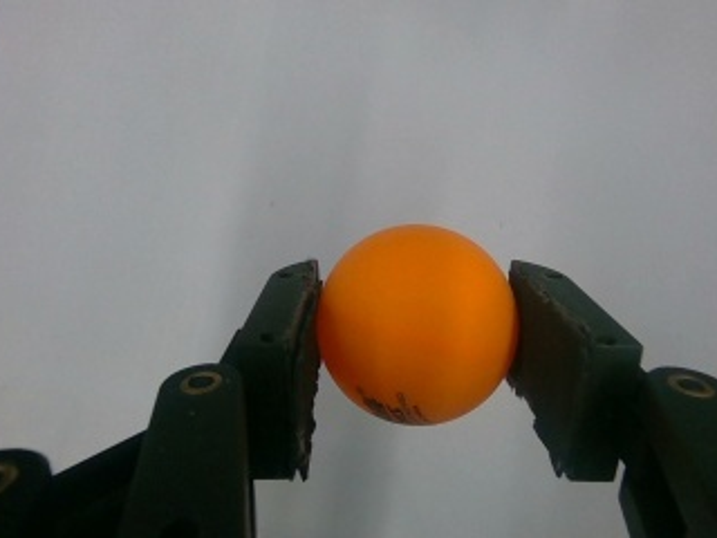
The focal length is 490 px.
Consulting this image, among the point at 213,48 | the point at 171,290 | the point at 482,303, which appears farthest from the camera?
the point at 213,48

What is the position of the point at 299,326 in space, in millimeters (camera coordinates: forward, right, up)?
(77, -9, -9)

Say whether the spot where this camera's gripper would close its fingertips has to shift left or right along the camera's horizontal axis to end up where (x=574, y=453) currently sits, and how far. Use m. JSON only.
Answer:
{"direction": "right", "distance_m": 0.019}

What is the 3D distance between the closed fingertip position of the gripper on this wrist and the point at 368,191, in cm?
16.7

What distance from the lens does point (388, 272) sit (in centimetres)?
8.0

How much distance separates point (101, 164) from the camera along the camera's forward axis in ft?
1.04

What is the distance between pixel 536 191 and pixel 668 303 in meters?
0.08

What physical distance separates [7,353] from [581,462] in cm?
34.7

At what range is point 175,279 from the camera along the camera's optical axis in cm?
29.0

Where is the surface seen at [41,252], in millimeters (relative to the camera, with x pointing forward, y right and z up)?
(317, -204, 11)

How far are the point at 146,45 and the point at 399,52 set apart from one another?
0.17 m

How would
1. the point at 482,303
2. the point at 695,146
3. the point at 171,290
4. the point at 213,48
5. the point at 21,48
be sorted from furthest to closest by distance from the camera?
the point at 21,48, the point at 213,48, the point at 171,290, the point at 695,146, the point at 482,303

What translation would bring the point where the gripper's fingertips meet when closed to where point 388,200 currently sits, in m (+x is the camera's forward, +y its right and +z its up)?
(0.155, 0.004, 0.045)

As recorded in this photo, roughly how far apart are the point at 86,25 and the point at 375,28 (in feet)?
0.69

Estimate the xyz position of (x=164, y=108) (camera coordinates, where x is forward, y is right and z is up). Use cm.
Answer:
(31.5, -12.4, 10.3)

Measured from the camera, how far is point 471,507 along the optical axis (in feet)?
0.76

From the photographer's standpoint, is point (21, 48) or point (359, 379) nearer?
point (359, 379)

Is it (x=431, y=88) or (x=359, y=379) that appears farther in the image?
(x=431, y=88)

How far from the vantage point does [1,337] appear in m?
0.31

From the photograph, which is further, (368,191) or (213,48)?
(213,48)

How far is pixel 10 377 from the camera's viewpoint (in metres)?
0.30

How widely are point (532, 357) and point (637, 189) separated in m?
0.20

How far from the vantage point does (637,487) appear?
64mm

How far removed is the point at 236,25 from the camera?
31.3cm

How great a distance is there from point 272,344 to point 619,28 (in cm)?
27.9

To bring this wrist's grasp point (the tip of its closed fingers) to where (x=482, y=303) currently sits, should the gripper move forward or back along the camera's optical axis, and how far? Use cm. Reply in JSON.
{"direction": "back", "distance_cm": 3.5}

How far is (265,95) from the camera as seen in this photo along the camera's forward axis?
0.981ft
